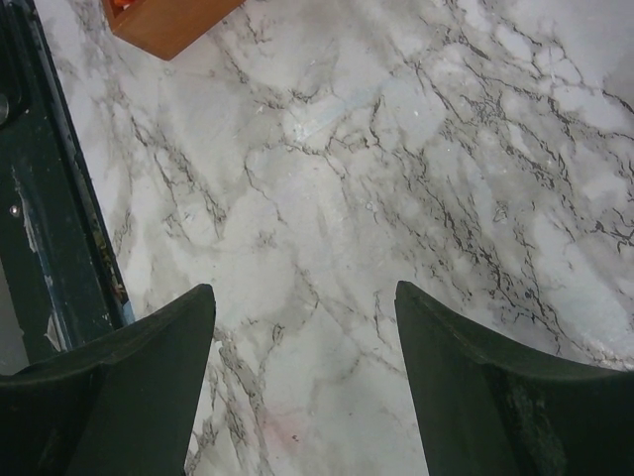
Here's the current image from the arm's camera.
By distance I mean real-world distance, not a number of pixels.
Euclidean the point at (343, 412)–the point at (180, 229): 17.2 cm.
Distance (the point at (151, 365), the point at (589, 321)): 19.1 cm.
farther from camera (the point at (262, 133) vs the point at (589, 321)): The point at (262, 133).
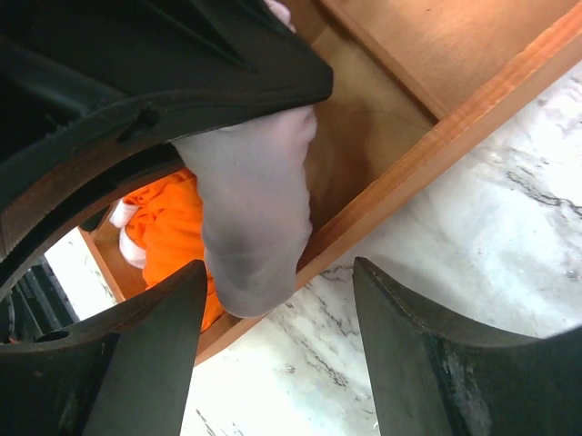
Euclidean the point at (89, 266)–the point at (416, 263): 25.0 cm.
Distance (the point at (174, 19), the point at (461, 164)): 11.9 cm.
farther from camera (the point at (147, 201) vs the point at (461, 164)): The point at (147, 201).
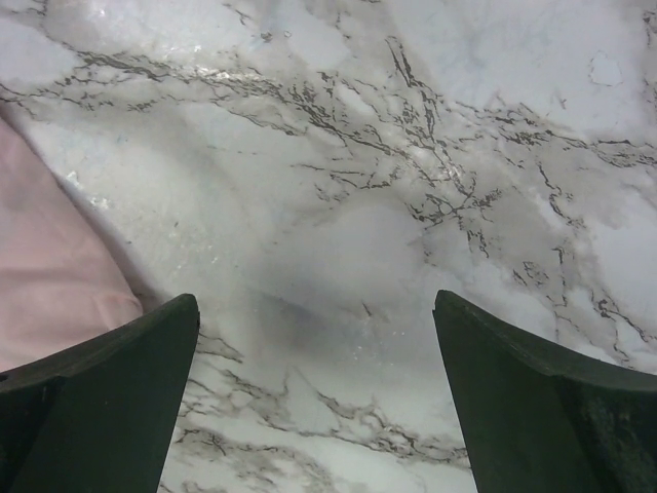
Euclidean the point at (527, 477)–the point at (178, 394): 10.0 cm.
Distance (the point at (207, 309), the point at (597, 100)): 18.9 cm.
farther from camera (the point at (299, 60) vs the point at (178, 394)): The point at (299, 60).
